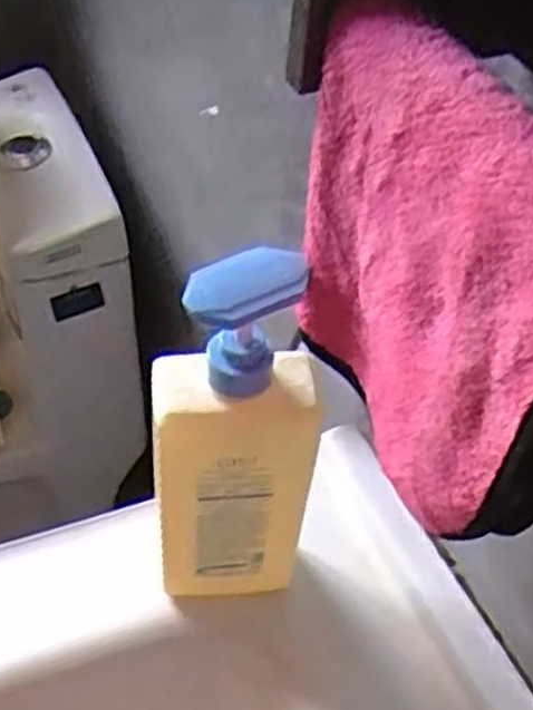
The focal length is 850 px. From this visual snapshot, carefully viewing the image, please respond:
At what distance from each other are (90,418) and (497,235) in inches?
38.46

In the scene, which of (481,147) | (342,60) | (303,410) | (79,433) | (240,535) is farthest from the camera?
(79,433)

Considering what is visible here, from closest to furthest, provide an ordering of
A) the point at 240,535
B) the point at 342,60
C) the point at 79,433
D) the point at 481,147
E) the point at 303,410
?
the point at 481,147
the point at 342,60
the point at 303,410
the point at 240,535
the point at 79,433

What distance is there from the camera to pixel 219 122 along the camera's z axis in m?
1.265

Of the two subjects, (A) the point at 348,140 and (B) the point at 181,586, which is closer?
(A) the point at 348,140

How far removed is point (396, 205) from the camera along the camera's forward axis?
0.351 meters

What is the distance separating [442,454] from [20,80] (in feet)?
3.383

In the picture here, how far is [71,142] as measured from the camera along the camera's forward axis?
112.2 cm

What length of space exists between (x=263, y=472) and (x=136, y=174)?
2.988ft

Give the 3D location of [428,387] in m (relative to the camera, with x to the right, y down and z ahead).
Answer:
(0.063, 0.014, 0.342)

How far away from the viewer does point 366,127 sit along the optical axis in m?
0.361

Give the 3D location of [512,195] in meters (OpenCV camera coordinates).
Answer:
(0.077, -0.048, 0.291)

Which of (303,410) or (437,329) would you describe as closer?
(437,329)

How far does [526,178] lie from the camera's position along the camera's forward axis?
28.9cm

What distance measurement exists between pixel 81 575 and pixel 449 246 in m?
0.429

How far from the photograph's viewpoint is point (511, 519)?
0.338 metres

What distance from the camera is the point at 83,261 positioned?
40.56 inches

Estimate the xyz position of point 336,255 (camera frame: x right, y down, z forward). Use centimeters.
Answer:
(3.1, -4.3, 40.9)

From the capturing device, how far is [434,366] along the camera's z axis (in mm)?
337

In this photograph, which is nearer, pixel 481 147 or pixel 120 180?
pixel 481 147

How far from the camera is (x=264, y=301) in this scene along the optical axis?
412mm

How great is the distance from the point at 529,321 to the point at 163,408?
0.702 feet

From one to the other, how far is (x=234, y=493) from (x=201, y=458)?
38 millimetres
